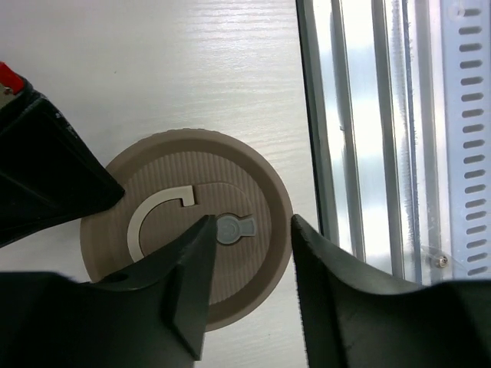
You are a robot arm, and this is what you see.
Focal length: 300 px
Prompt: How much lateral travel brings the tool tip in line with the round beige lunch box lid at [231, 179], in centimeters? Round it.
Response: Left by 1 centimetre

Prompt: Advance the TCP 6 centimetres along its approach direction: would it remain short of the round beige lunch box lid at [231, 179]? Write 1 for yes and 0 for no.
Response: 0

